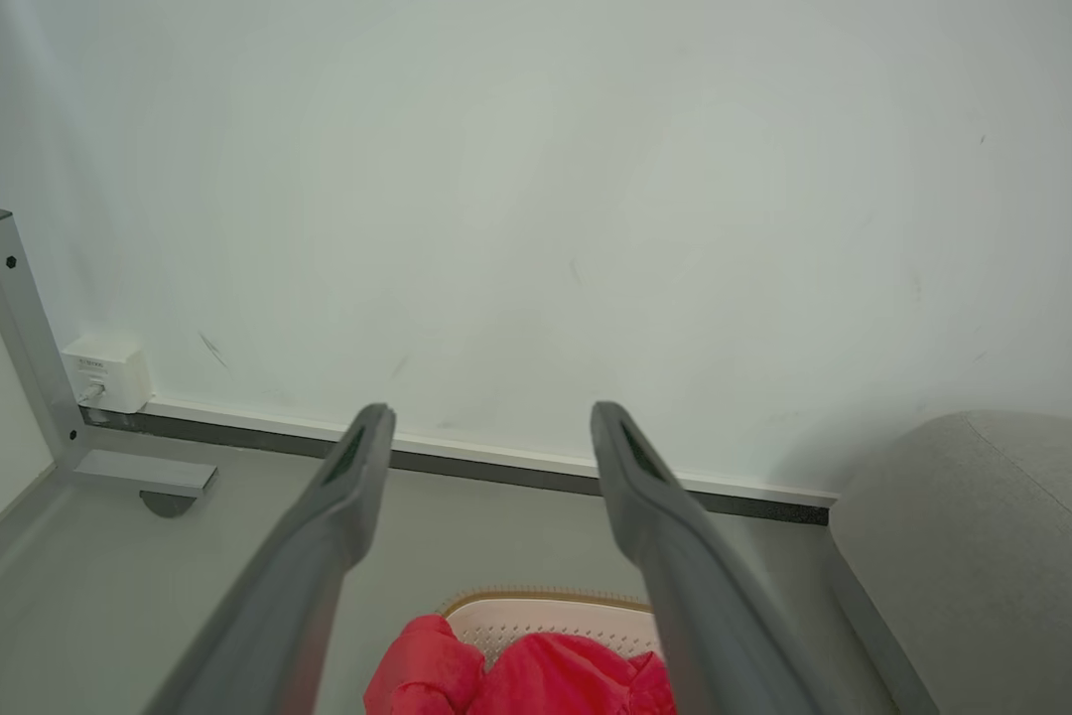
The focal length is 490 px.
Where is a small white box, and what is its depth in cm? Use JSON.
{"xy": [106, 368], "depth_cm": 64.6}
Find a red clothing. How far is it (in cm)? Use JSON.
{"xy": [556, 673], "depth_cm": 45.7}
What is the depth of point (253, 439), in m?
0.752
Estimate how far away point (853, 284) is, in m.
0.594
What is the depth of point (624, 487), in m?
0.083
